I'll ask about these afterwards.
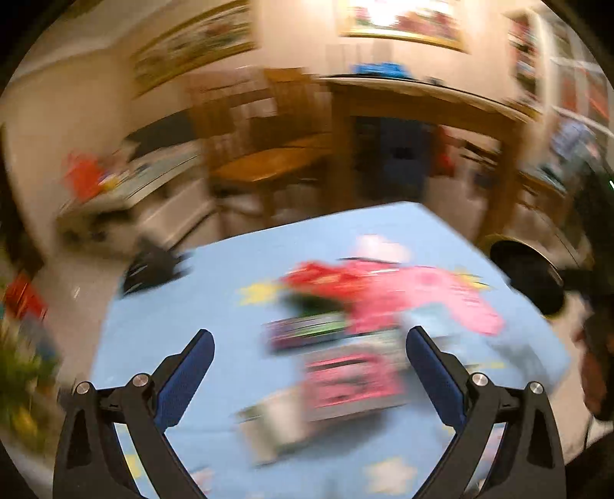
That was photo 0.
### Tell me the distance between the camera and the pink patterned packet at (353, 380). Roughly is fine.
Depth: 16 cm.

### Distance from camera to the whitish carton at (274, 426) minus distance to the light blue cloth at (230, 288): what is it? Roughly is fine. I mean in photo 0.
Estimated -16 cm.

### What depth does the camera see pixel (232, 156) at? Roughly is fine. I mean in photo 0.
101 cm or so.

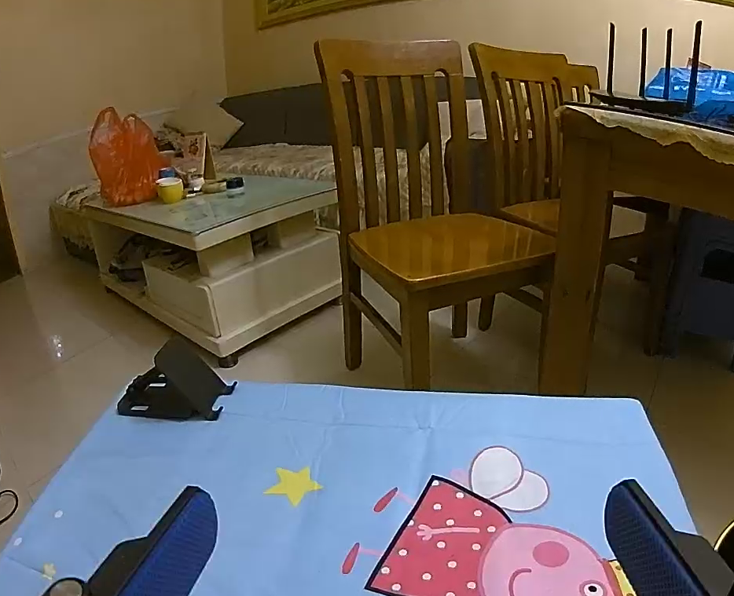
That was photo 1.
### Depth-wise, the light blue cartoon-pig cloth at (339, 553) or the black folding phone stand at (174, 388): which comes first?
Should be the light blue cartoon-pig cloth.

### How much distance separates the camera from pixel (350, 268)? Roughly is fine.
Somewhere near 125 cm.

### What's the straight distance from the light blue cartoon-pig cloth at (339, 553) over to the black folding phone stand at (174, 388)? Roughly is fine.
They're about 30 cm apart.

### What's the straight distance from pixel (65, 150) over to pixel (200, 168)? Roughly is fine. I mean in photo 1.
Best guess: 160 cm.

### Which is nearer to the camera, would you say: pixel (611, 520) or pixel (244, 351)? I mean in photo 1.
Closer: pixel (611, 520)

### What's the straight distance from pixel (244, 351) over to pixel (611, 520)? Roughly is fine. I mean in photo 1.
It's about 152 cm.

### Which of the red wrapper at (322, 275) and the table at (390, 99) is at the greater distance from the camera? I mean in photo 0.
The farther one is the table.

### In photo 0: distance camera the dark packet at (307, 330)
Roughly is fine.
Roughly 24 cm from the viewpoint.

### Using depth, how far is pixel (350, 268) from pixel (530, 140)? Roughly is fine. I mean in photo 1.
About 69 cm, straight-line.

